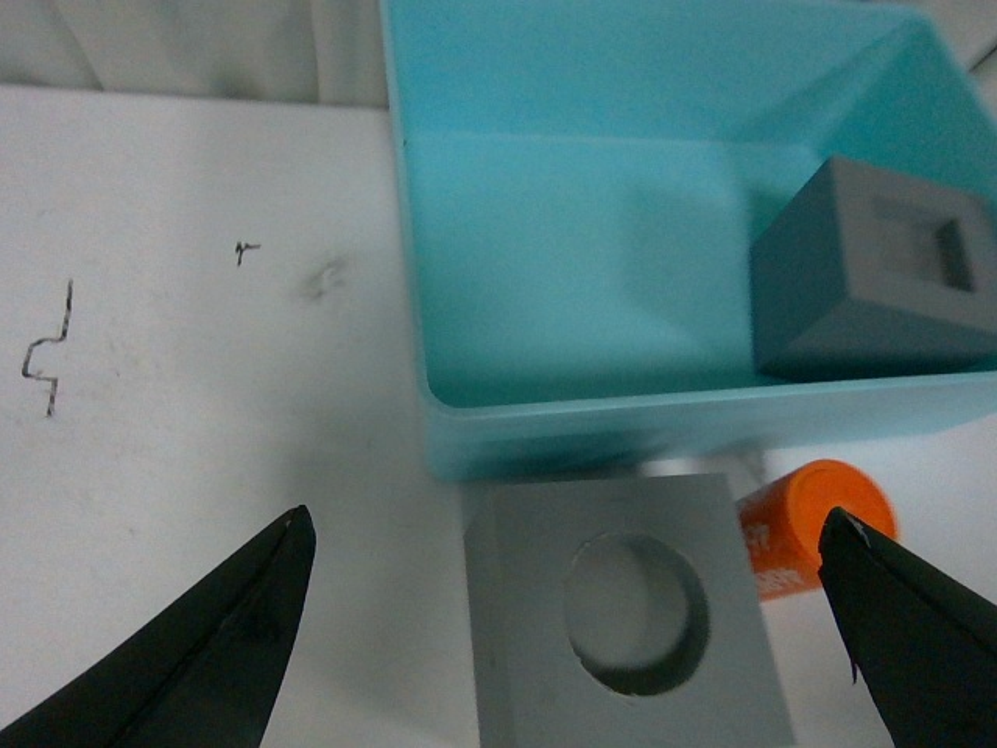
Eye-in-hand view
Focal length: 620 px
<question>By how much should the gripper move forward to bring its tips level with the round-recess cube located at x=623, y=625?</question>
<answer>Around 0.056 m</answer>
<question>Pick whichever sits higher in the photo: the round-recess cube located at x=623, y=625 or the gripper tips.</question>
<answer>The gripper tips</answer>
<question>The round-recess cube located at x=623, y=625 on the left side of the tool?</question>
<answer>No</answer>
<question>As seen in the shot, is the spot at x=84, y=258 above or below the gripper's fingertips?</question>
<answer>Above</answer>
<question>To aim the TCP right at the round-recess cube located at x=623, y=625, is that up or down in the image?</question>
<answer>Down</answer>
